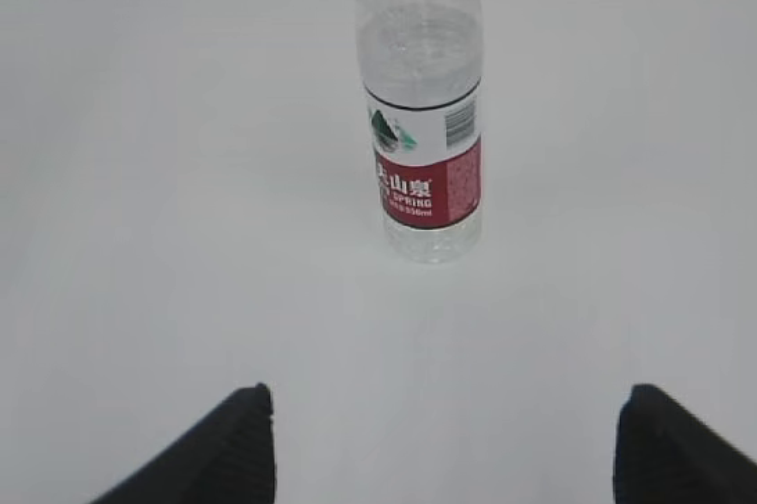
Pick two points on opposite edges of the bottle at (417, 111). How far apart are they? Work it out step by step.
Actual size: about 5.8 cm
Edges: (368, 111), (479, 111)
Size in the image = 479 - 368 = 111 px
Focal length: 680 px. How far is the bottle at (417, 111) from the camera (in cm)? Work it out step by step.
Depth = focal length * actual size / size in the image = 680 * 5.8 / 111 = 35.5 cm
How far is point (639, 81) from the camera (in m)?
0.536
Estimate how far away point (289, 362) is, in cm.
38.3
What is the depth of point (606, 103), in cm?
52.0
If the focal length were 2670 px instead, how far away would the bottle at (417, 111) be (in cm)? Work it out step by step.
Depth = focal length * actual size / size in the image = 2670 * 5.8 / 111 = 139.5 cm
